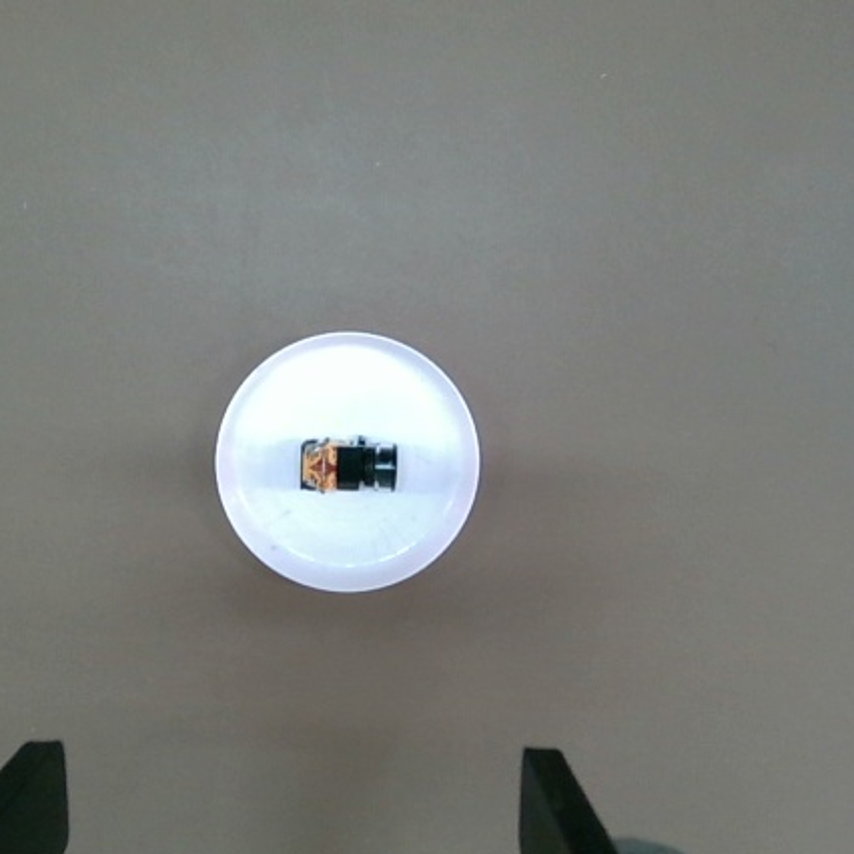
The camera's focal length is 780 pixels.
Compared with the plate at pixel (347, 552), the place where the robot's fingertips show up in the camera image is lower.
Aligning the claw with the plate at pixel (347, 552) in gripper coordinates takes 1.2 centimetres to the right and 3.8 centimetres down.
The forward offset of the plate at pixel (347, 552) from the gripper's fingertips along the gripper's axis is 40.7 centimetres.
